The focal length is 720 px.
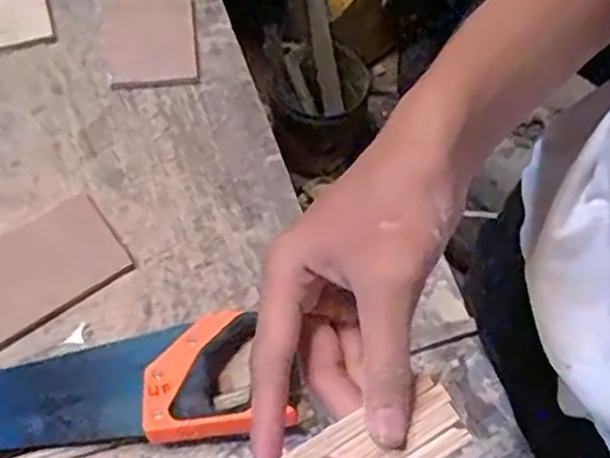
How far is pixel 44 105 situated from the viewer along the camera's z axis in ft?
2.436

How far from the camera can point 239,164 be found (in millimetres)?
727

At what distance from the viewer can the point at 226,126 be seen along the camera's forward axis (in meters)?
0.743

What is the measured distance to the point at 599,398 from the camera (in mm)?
384

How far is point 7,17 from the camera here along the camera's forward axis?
0.786 m

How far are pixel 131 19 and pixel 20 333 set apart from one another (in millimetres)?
358

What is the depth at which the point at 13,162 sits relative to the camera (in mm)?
714

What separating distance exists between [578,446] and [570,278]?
8.94 inches

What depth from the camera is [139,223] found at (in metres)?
0.689

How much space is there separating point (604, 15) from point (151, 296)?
433 millimetres

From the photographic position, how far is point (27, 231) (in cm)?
67.7

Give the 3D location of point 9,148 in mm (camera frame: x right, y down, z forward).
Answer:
(-285, -73, 722)

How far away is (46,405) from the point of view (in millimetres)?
582

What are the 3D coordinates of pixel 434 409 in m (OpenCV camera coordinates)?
(0.055, 0.077, 0.298)

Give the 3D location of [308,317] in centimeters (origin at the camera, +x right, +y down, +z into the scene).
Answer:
(0.1, 4.1, 32.0)
